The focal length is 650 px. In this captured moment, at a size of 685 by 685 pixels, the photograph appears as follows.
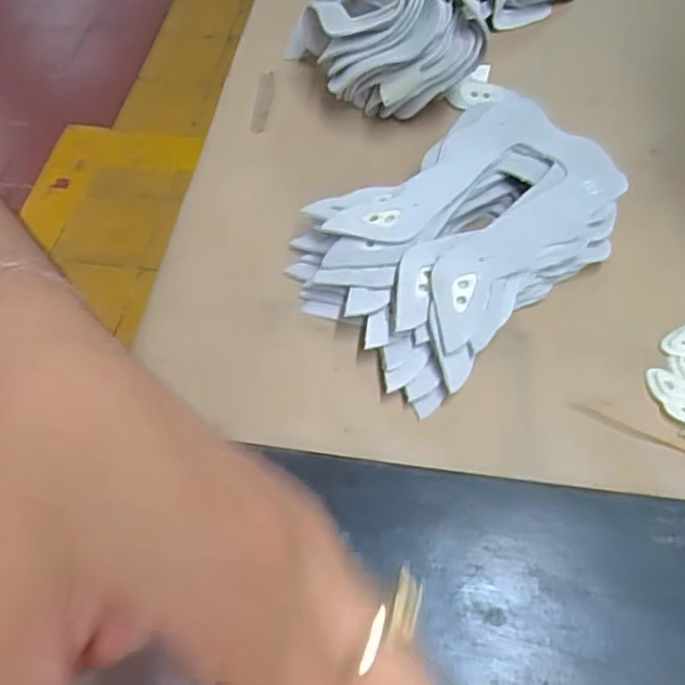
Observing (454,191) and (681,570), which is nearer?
(681,570)

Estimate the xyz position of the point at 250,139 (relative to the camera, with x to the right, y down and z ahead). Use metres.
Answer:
(-0.055, -0.119, 0.376)

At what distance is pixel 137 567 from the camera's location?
0.107 m

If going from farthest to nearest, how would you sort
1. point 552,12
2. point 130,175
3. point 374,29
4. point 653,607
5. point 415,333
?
1. point 130,175
2. point 552,12
3. point 374,29
4. point 415,333
5. point 653,607

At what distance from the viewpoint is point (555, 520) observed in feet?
0.781

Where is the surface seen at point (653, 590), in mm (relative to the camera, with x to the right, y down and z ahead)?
(101, 81, 226)

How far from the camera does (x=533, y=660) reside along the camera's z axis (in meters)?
0.214

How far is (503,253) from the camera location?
0.293 meters

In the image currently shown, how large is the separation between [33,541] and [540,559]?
176mm

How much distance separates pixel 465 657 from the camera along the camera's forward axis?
0.213 meters

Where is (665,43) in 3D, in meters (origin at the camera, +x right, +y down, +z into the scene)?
(0.210, -0.196, 0.444)

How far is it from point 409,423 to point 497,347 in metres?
0.053

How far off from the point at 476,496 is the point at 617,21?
1.192 feet

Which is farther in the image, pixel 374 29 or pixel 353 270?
pixel 374 29

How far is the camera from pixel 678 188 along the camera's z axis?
370 millimetres

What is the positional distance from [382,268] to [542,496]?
0.382 ft

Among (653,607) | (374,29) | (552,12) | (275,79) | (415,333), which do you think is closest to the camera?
(653,607)

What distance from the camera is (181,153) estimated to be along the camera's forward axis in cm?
144.2

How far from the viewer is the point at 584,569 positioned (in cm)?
23.0

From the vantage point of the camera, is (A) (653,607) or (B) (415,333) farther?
(B) (415,333)

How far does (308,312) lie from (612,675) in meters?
0.183

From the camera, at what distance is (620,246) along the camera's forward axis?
34.1 cm
